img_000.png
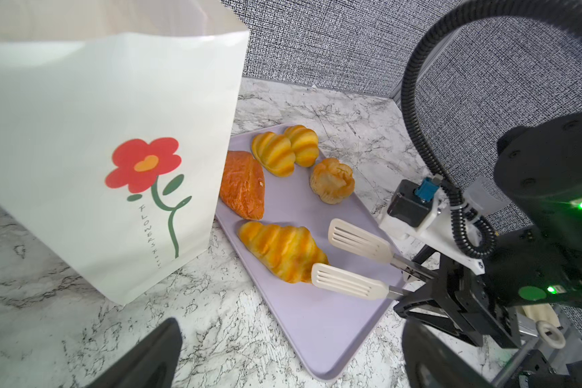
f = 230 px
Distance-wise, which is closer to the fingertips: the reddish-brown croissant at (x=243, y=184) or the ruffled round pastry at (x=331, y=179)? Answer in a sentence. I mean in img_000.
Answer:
When the reddish-brown croissant at (x=243, y=184) and the ruffled round pastry at (x=331, y=179) are compared by distance to the fingertips, the closer is the reddish-brown croissant.
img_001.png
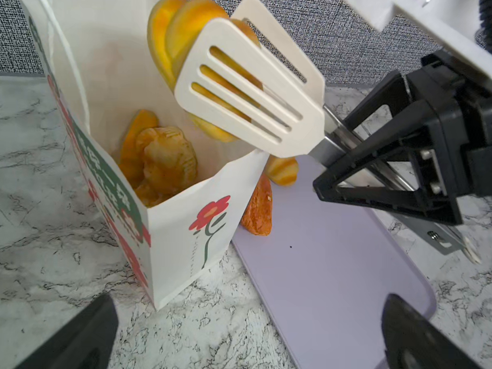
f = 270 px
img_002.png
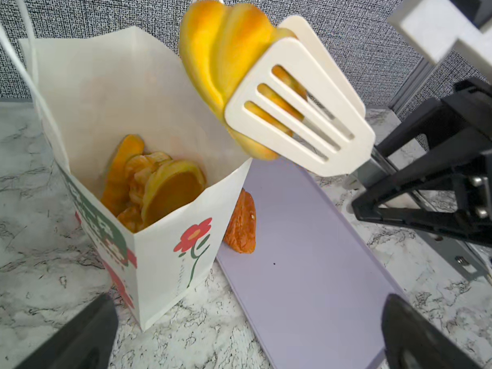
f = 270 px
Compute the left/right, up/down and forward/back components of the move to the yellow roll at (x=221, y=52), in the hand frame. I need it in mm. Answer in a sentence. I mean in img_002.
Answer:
Relative to the gripper's fingertips, the yellow roll at (x=221, y=52) is positioned 11 mm left, 69 mm up and 84 mm forward.
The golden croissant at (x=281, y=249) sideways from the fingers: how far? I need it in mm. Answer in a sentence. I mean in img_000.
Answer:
For the fingers to line up with the golden croissant at (x=281, y=249), the hand should shift 7 mm left.
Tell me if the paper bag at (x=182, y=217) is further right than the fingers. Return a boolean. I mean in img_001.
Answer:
false
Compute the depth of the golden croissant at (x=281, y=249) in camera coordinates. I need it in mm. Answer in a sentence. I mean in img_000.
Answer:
Seen from the camera, the golden croissant at (x=281, y=249) lies at a depth of 300 mm.
